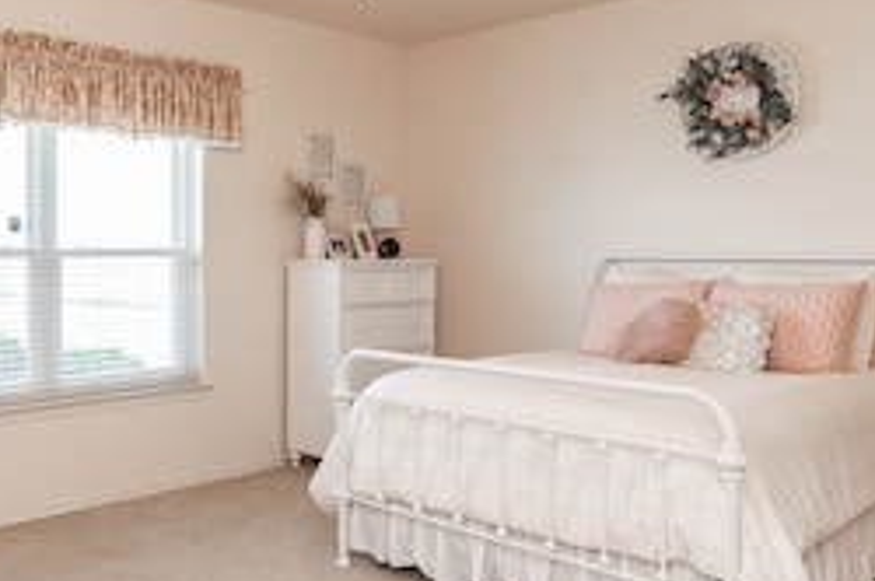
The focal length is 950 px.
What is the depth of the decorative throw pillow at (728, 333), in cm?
374.8
